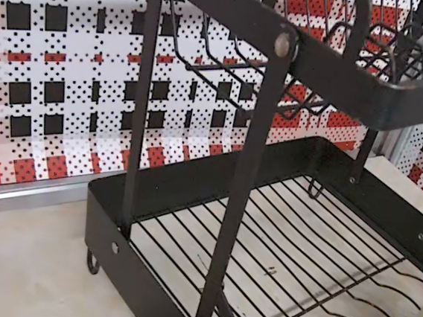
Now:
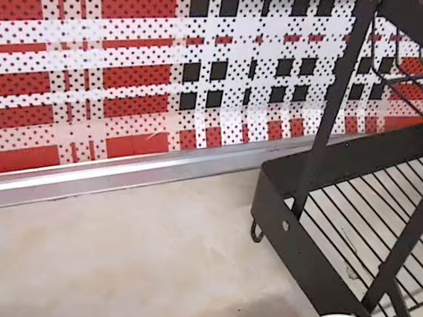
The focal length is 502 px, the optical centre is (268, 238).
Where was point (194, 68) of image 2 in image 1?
[23, 88]
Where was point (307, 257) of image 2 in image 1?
[139, 282]
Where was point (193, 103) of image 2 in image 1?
[27, 128]
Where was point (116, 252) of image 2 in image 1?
out of view
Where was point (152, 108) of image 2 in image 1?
out of view
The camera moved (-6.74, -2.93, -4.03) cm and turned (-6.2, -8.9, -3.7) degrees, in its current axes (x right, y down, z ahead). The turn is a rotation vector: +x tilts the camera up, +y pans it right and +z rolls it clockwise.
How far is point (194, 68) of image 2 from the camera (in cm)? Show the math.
Same point in image 1: (23, 88)
Lens distortion: small, but non-square pixels can throw off triangulation
Estimated depth ≈ 51.5 cm
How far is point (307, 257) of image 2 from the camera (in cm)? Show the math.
Same point in image 1: (139, 282)
Lens distortion: small
Corrected for the turn = (139, 282) rotated by (6.2, 8.9, 3.7) degrees = (219, 221)
Disparity in x = 219 − 307 = -88 px
Pixels from centre = 219 − 268 = -49 px
Depth = (focal length × move right − pixels from centre × move ahead) / disparity = (502 × (-6.74) − (-49) × (-4.03)) / (-88) = (-3383.48 − 197.47) / (-88) = -3580.95 / (-88) = 40.7 cm
